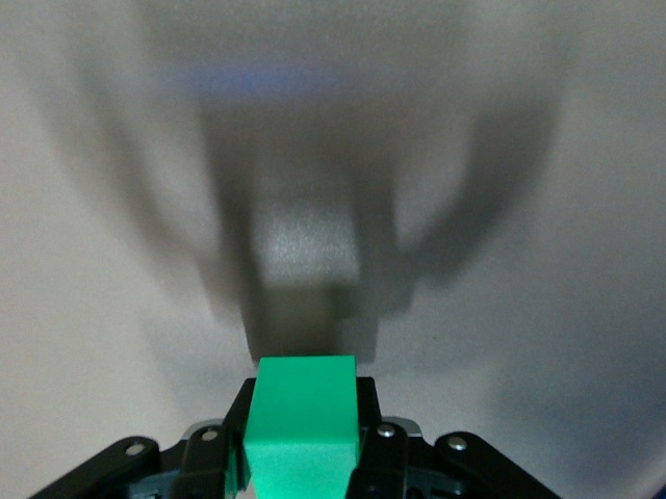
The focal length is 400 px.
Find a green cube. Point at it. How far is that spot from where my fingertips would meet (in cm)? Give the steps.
Where the fingertips would meet: at (309, 397), depth ≈ 16.4 cm
Green cube: at (302, 431), depth ≈ 12.0 cm
Ahead = object depth - fingertip depth = 12.0 - 16.4 = -4.4 cm
Right of the fingertips ≈ 0.1 cm
Down from the fingertips ≈ -0.6 cm
Straight-line distance = sqrt(ahead^2 + right^2 + down^2) = sqrt((-4.4)^2 + 0.1^2 + (-0.6)^2) = 4.4 cm
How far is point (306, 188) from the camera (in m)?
0.126
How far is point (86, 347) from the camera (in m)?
0.161
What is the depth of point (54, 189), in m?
0.123
